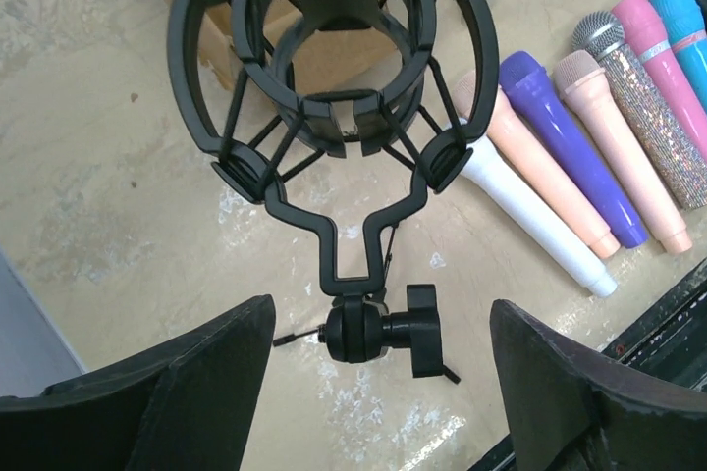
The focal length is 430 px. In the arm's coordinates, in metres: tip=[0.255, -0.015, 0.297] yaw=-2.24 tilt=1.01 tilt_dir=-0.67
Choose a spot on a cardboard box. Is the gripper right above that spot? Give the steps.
Cardboard box: pixel (338, 54)
Spot straight below the gripper: (391, 308)
Offset right in the picture ≈ -0.046 m
Offset up in the picture ≈ 0.205 m
Picture right, in the arm's axes = (cos(yaw), sin(yaw)) = (cos(-2.24), sin(-2.24)) = (-0.620, -0.784)
Picture up, in the arm's axes = (-sin(yaw), cos(yaw)) = (0.784, -0.620)
Move = offset right * picture right + offset up * picture up = -0.046 * (-0.620, -0.784) + 0.205 * (0.784, -0.620) = (0.189, -0.091) m
New position = tip + move = (0.255, -0.015) + (0.189, -0.091) = (0.444, -0.106) m
Distance to move = sqrt(0.189^2 + (-0.091)^2) = 0.210 m
Lined up (within 0.02 m)? 0.210 >= 0.02, so no
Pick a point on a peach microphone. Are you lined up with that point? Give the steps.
Peach microphone: pixel (580, 82)
Spot straight below the gripper: (391, 308)
Offset right in the picture ≈ 0.187 m
Offset up in the picture ≈ 0.224 m
Picture right, in the arm's axes = (cos(yaw), sin(yaw)) = (cos(-2.24), sin(-2.24)) = (-0.620, -0.784)
Picture up, in the arm's axes = (-sin(yaw), cos(yaw)) = (0.784, -0.620)
Move = offset right * picture right + offset up * picture up = 0.187 * (-0.620, -0.784) + 0.224 * (0.784, -0.620) = (0.060, -0.285) m
New position = tip + move = (0.255, -0.015) + (0.060, -0.285) = (0.315, -0.300) m
Distance to move = sqrt(0.060^2 + (-0.285)^2) = 0.291 m
Lined up (within 0.02 m)? 0.291 >= 0.02, so no
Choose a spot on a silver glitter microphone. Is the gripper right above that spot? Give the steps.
Silver glitter microphone: pixel (671, 149)
Spot straight below the gripper: (391, 308)
Offset right in the picture ≈ 0.285 m
Offset up in the picture ≈ 0.163 m
Picture right, in the arm's axes = (cos(yaw), sin(yaw)) = (cos(-2.24), sin(-2.24)) = (-0.620, -0.784)
Picture up, in the arm's axes = (-sin(yaw), cos(yaw)) = (0.784, -0.620)
Move = offset right * picture right + offset up * picture up = 0.285 * (-0.620, -0.784) + 0.163 * (0.784, -0.620) = (-0.049, -0.325) m
New position = tip + move = (0.255, -0.015) + (-0.049, -0.325) = (0.206, -0.340) m
Distance to move = sqrt((-0.049)^2 + (-0.325)^2) = 0.329 m
Lined up (within 0.02 m)? 0.329 >= 0.02, so no
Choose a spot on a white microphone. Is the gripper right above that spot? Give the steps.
White microphone: pixel (485, 171)
Spot straight below the gripper: (391, 308)
Offset right in the picture ≈ 0.091 m
Offset up in the picture ≈ 0.133 m
Picture right, in the arm's axes = (cos(yaw), sin(yaw)) = (cos(-2.24), sin(-2.24)) = (-0.620, -0.784)
Picture up, in the arm's axes = (-sin(yaw), cos(yaw)) = (0.784, -0.620)
Move = offset right * picture right + offset up * picture up = 0.091 * (-0.620, -0.784) + 0.133 * (0.784, -0.620) = (0.048, -0.154) m
New position = tip + move = (0.255, -0.015) + (0.048, -0.154) = (0.303, -0.169) m
Distance to move = sqrt(0.048^2 + (-0.154)^2) = 0.161 m
Lined up (within 0.02 m)? 0.161 >= 0.02, so no
